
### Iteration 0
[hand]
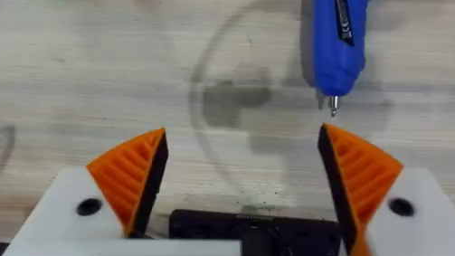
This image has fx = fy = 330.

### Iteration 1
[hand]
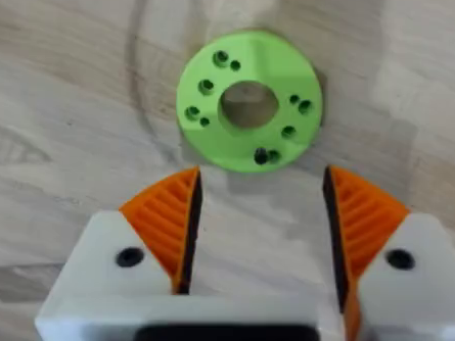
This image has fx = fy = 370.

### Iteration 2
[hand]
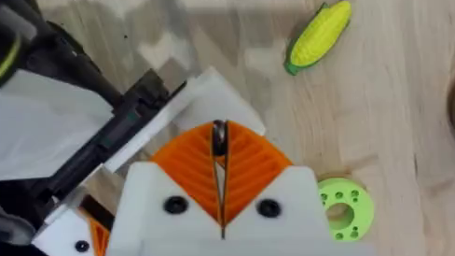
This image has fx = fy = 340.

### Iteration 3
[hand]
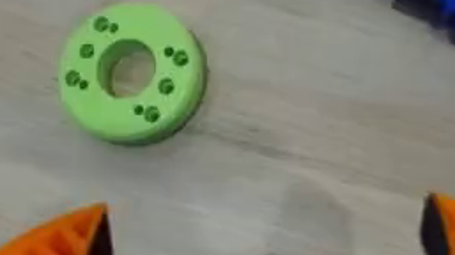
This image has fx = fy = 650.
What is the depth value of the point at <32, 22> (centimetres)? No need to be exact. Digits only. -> 45
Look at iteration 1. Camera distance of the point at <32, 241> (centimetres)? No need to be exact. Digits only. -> 32
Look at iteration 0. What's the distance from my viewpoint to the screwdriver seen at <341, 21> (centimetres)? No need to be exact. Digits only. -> 28
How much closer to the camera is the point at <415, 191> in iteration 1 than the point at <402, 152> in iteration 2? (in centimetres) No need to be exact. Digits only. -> 17
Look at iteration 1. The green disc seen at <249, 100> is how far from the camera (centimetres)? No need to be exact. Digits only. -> 24
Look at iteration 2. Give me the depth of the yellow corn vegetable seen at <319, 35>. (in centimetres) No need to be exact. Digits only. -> 35
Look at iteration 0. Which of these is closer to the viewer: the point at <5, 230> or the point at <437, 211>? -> point at <437, 211>
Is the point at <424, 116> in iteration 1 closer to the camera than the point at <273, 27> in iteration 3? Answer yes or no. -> yes
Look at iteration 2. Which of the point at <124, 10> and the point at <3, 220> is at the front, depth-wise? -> point at <124, 10>
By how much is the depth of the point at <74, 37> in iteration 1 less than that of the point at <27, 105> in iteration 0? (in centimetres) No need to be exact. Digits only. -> 14
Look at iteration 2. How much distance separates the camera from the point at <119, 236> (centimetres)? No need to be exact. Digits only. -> 11
